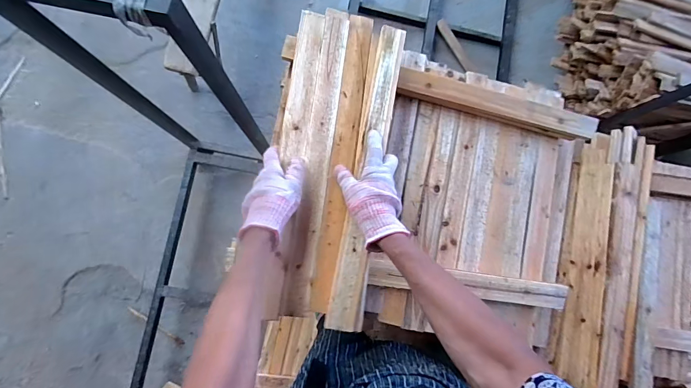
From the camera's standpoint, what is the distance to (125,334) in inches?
70.90

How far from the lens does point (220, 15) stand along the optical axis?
1971 millimetres

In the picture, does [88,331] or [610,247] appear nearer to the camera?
[610,247]

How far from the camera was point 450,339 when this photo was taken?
40.5 centimetres

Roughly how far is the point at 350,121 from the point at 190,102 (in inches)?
63.07

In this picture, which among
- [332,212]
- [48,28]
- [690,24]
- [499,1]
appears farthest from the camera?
[499,1]

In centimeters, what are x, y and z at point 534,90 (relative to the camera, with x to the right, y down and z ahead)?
(37.9, -20.9, 68.0)

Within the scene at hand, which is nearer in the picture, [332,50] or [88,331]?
[332,50]

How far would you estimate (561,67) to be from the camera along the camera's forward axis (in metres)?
1.886

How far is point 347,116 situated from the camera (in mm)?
565

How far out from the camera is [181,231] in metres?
1.745

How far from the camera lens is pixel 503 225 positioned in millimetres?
652

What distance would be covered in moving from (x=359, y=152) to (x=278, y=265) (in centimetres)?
21.7

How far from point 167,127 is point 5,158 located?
45.98 inches

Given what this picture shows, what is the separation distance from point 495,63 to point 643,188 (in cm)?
149.3

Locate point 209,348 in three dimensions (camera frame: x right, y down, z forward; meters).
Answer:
(-0.143, 0.163, 0.357)

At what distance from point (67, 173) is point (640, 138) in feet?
8.014

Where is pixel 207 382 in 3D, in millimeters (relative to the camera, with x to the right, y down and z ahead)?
(-136, 186, 333)

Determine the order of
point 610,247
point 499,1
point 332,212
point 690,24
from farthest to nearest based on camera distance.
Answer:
1. point 499,1
2. point 690,24
3. point 610,247
4. point 332,212

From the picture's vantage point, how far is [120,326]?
5.898ft

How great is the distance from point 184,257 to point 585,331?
171.1 centimetres

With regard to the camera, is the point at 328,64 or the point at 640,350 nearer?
the point at 328,64

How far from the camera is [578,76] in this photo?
1757 millimetres
